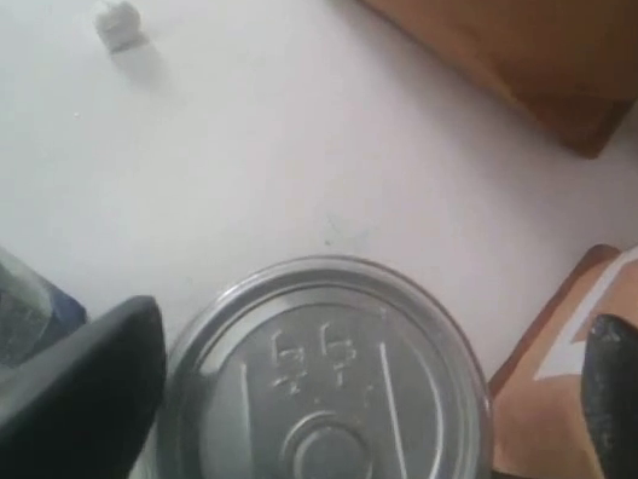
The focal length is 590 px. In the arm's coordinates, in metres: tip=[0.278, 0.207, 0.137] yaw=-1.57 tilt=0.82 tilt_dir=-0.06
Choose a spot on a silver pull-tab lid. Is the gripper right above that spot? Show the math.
Silver pull-tab lid: pixel (328, 393)
Where the gripper would land: (373, 362)
Offset right in the picture: about -0.010 m
Offset up in the picture: about -0.007 m
Picture right, in the arm's axes = (cos(yaw), sin(yaw)) = (cos(-1.57), sin(-1.57)) = (0.001, -1.000)
Picture up, in the arm's axes = (-sin(yaw), cos(yaw)) = (1.000, 0.001)
Move = offset right * picture right + offset up * picture up = -0.010 * (0.001, -1.000) + (-0.007) * (1.000, 0.001) = (-0.007, 0.010) m
New position = tip + move = (0.278, 0.207) + (-0.007, 0.010) = (0.271, 0.217) m
Distance to move = sqrt((-0.007)^2 + 0.010^2) = 0.012 m
Lined up (within 0.02 m)? 0.012 < 0.02, so yes
